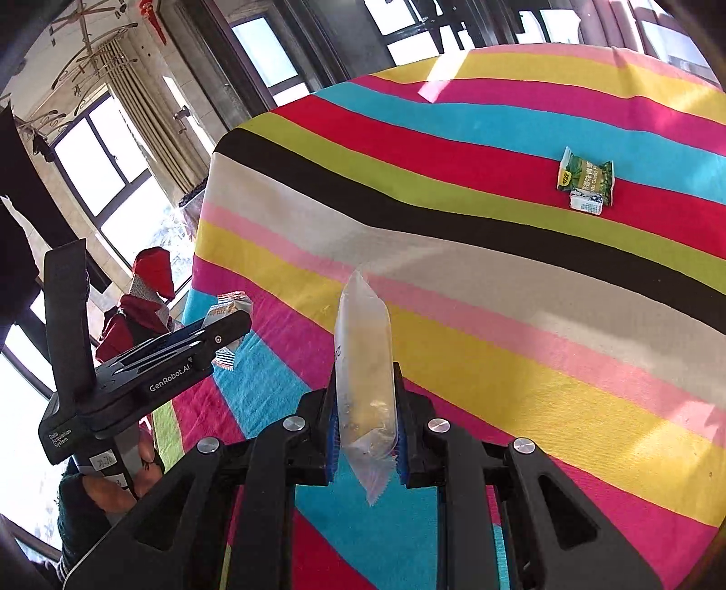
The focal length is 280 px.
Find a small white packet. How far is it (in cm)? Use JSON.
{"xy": [364, 349], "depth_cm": 10.6}
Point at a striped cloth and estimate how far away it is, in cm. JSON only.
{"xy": [576, 332], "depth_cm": 13.7}
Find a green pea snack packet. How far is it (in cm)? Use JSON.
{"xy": [576, 166], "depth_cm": 20.0}
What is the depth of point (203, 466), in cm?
5.6
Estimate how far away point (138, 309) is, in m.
0.741
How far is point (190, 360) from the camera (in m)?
0.126
